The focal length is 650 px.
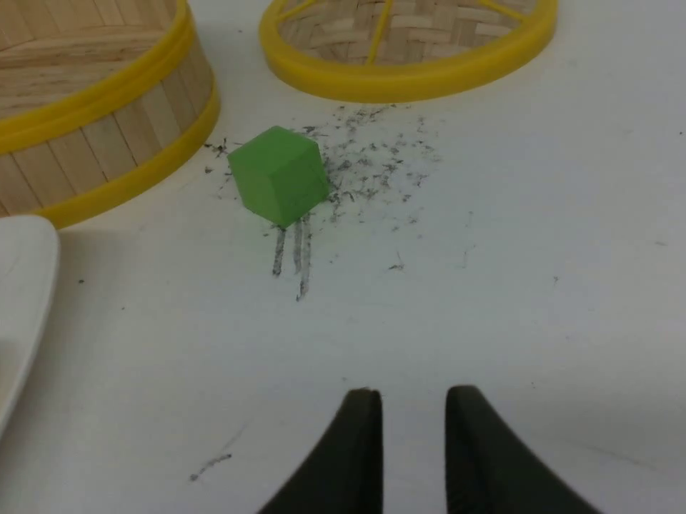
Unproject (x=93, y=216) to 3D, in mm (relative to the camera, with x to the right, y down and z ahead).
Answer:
(-138, -22, 371)

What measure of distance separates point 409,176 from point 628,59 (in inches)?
6.99

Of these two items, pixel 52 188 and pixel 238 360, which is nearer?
pixel 238 360

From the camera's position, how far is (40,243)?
0.322 metres

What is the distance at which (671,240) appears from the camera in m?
0.285

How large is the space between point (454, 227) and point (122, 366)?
0.164 metres

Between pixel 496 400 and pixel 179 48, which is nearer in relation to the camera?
pixel 496 400

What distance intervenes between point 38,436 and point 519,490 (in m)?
0.236

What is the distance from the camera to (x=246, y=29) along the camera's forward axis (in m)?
0.537

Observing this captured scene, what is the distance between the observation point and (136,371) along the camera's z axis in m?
0.280

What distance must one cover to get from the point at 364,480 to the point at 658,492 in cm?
16.1

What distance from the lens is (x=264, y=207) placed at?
1.109 ft

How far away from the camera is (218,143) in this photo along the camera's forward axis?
41.0 centimetres

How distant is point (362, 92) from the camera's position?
0.413 metres

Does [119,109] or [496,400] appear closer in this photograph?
[496,400]

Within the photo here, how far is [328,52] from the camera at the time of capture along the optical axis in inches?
17.08

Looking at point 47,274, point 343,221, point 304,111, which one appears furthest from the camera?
point 304,111

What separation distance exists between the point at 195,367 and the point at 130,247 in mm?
98

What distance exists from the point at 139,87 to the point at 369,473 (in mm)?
314

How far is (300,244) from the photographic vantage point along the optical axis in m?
0.325

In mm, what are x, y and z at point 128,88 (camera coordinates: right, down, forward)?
(-112, -89, 352)

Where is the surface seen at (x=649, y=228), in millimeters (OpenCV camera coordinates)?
(142, -13, 293)

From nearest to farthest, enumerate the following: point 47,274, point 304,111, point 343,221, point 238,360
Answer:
point 238,360 < point 47,274 < point 343,221 < point 304,111
